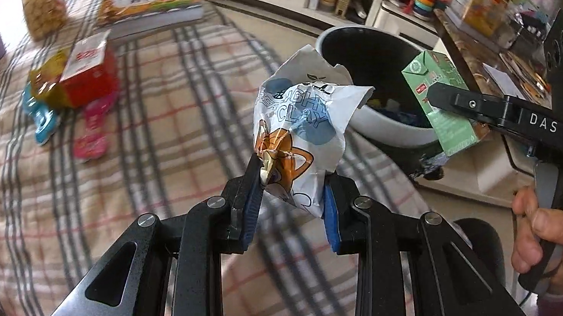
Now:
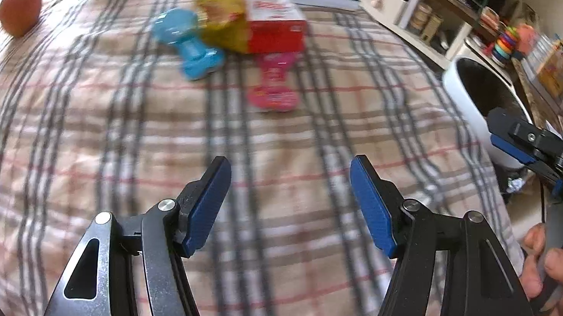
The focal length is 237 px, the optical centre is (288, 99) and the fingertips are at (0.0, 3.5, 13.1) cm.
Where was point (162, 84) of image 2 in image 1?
[26, 153]
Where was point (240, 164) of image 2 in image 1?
[73, 212]
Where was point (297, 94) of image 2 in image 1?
[113, 136]
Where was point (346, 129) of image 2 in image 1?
[158, 161]
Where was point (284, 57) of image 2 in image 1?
[102, 101]
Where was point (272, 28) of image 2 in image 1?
[78, 81]
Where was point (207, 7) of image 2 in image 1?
[42, 74]
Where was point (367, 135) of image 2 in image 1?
[183, 162]
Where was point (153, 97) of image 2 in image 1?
[22, 167]
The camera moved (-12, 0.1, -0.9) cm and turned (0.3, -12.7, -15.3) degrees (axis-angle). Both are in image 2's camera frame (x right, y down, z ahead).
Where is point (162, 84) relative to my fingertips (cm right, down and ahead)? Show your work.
Same point in image 1: (26, 153)
Lens distortion: too large to triangulate
Depth by eye ~ 17.1 cm
Right of the camera ~ -10.1 cm
Down from the camera ~ -1.2 cm
From the fingertips = (right, down, depth) - fingertips = (-10.1, -1.2, 17.1) - (0.0, 3.5, 13.1) = (-10.1, -4.7, 4.0) cm
Between the fingers? no
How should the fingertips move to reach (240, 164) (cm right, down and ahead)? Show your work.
Same point in image 1: (73, 212)
Lens distortion: too large to triangulate
Depth by eye ~ 14.9 cm
Right of the camera = (x - centre x) * depth / focal length = (240 - 288) * 14.9 / 237 = -3.0 cm
Down from the camera = (y - centre y) * depth / focal length = (164 - 99) * 14.9 / 237 = 4.1 cm
From the fingertips = (right, down, depth) - fingertips = (-3.0, 4.1, 14.9) - (0.0, 3.5, 13.1) = (-3.0, 0.6, 1.8) cm
Between the fingers? no
